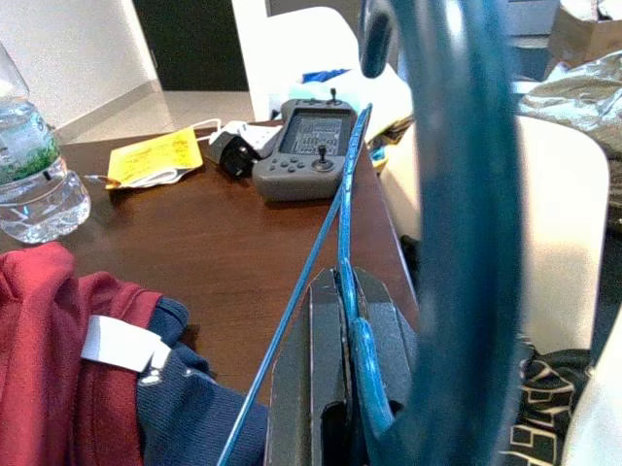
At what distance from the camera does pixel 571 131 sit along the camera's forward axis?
1.478 feet

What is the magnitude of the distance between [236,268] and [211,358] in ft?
0.311

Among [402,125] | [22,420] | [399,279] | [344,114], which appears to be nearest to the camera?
[22,420]

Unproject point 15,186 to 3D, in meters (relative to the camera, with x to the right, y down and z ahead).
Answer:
(-0.285, -0.040, 0.379)

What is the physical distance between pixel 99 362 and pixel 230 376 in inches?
3.60

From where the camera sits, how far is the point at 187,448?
201 millimetres

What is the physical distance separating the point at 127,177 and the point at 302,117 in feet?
0.785

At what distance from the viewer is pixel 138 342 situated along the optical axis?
215 mm

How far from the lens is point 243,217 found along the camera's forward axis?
1.379ft

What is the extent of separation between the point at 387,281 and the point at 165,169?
12.95 inches

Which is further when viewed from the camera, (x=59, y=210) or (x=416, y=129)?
(x=59, y=210)

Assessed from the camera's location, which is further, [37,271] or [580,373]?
[580,373]

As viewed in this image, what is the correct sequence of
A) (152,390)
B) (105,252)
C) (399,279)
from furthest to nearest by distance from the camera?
(105,252), (399,279), (152,390)

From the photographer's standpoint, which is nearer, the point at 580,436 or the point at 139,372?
the point at 139,372

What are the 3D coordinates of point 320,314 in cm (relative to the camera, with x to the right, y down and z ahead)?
(0.2, 1.7, 8.0)

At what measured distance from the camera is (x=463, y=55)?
0.140ft

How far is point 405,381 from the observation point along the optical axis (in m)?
0.064

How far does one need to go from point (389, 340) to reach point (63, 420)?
0.564 ft

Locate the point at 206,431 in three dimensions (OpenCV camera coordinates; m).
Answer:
(-0.055, 0.108, 0.208)

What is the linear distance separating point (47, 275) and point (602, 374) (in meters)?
0.499

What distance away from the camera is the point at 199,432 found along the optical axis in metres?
0.207

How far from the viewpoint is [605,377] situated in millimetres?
394

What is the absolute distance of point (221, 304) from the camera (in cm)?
32.3
